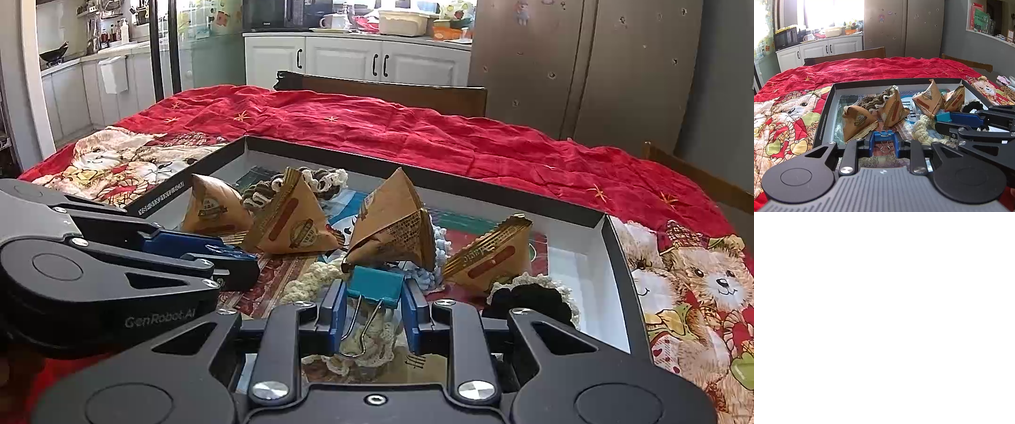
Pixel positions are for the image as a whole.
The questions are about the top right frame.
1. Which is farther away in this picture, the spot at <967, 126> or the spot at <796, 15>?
The spot at <796, 15>
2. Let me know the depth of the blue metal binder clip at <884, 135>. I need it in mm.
132 mm
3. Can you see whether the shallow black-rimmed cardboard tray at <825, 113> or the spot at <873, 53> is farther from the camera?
The spot at <873, 53>
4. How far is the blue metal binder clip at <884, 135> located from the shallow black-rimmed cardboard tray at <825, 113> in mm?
102 mm
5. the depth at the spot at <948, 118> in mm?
176 mm
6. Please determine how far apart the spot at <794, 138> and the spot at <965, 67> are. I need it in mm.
664 mm
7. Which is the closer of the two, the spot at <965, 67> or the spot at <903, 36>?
The spot at <965, 67>
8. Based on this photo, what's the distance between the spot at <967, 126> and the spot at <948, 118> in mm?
54 mm
